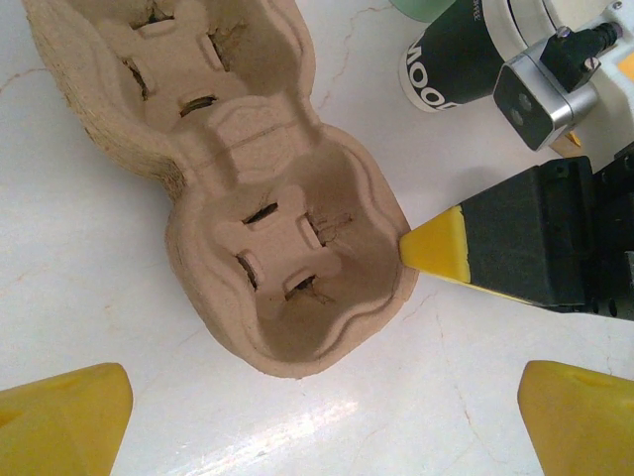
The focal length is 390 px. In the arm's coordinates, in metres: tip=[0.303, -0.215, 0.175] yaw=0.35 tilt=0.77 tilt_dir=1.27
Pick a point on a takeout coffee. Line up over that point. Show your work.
Takeout coffee: pixel (444, 61)
Going straight down, the gripper lands at: (232, 347)
Error right in the picture ≈ 0.162 m
Error up in the picture ≈ 0.186 m
Picture right, in the arm's axes = (cos(yaw), sin(yaw)) = (cos(0.35), sin(0.35)) = (0.939, 0.343)
Picture up, in the arm's axes = (-sin(yaw), cos(yaw)) = (-0.343, 0.939)
Move = error right × picture right + error up × picture up = 0.162 × (0.939, 0.343) + 0.186 × (-0.343, 0.939) = (0.088, 0.230) m
Goal = tip + move = (0.303, -0.215) + (0.088, 0.230) = (0.391, 0.015) m
Distance to move = √(0.088² + 0.230²) = 0.246 m
Lined up before the move (within 0.02 m)? 0.246 ≥ 0.02, so no
